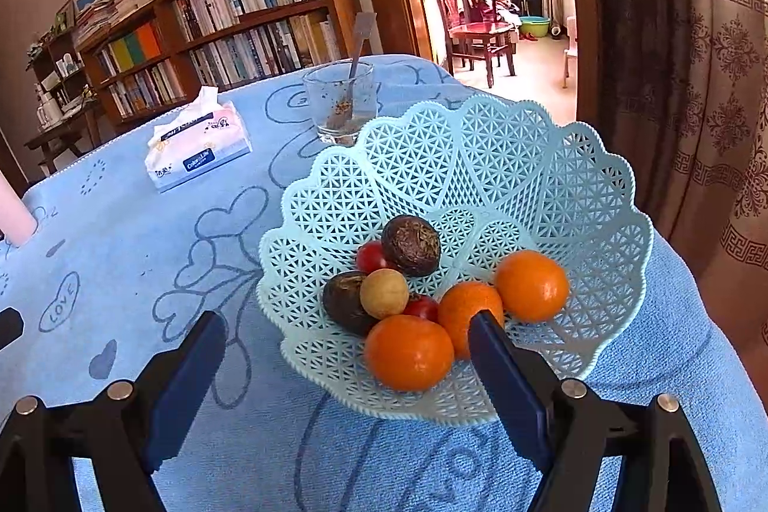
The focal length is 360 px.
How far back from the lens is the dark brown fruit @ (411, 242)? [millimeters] 199 mm
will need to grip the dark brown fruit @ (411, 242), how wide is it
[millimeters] 34 mm
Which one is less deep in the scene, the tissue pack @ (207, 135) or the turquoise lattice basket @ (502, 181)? The turquoise lattice basket
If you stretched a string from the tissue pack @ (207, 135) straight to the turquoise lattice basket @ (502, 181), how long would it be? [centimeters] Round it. 31 cm
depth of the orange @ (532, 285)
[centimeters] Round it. 15 cm
